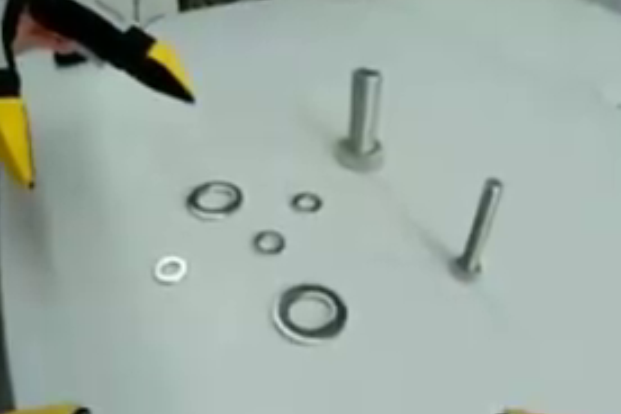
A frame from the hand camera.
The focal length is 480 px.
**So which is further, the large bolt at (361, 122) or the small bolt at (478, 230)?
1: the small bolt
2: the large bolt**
2

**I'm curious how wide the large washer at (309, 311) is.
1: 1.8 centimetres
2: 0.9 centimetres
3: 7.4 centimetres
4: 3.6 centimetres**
4

